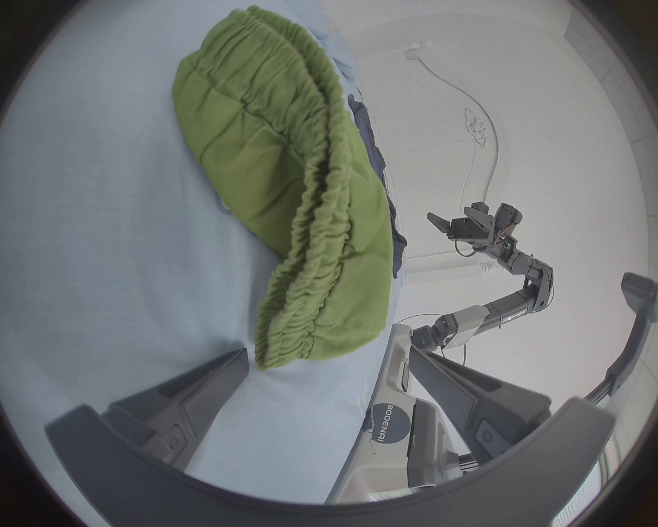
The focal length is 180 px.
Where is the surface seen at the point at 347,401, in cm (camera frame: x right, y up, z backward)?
(2.1, -15.1, -16.6)

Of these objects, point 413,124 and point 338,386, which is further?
point 413,124

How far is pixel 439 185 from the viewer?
0.73 m

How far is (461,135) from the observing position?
0.63 metres

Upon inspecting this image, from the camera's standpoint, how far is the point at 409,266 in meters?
0.87

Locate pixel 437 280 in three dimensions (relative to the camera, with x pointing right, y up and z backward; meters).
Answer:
(0.538, -0.080, -0.798)

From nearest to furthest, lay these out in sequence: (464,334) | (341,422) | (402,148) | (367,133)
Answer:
1. (341,422)
2. (464,334)
3. (367,133)
4. (402,148)

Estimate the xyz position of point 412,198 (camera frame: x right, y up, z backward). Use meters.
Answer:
(0.412, 0.325, -0.803)

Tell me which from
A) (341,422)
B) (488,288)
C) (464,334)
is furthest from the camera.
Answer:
(488,288)

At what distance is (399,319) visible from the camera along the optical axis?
26.13 inches

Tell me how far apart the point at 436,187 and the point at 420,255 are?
0.34 meters

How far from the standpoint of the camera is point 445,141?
67.2 cm

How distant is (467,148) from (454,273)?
0.63 meters

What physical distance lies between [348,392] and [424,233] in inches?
32.77

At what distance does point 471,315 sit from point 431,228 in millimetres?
510

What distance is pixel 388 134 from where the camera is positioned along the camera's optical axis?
0.79 meters

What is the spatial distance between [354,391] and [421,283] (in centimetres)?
78.4

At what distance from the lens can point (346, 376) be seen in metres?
0.17

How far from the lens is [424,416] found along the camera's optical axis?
0.21m

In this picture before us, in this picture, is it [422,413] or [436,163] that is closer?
[422,413]

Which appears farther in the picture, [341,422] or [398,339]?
[398,339]

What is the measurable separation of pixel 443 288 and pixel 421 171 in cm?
58.0

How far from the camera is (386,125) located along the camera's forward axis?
0.79m
